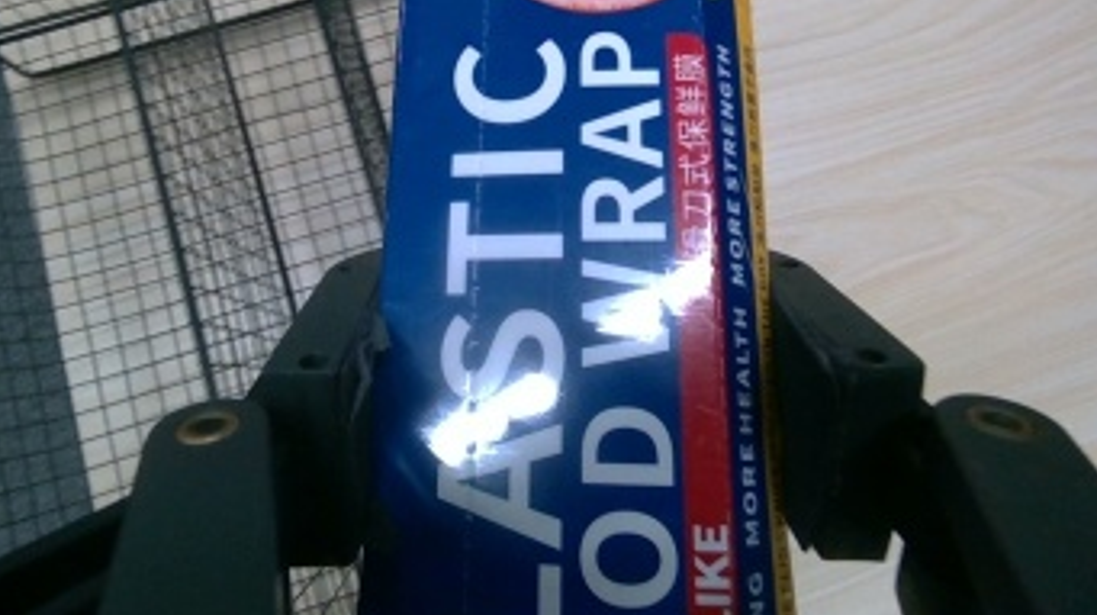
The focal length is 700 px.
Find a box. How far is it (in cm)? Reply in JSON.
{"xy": [574, 449], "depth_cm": 8.1}
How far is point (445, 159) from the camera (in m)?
0.091
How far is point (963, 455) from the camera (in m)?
0.063
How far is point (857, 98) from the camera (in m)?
0.404
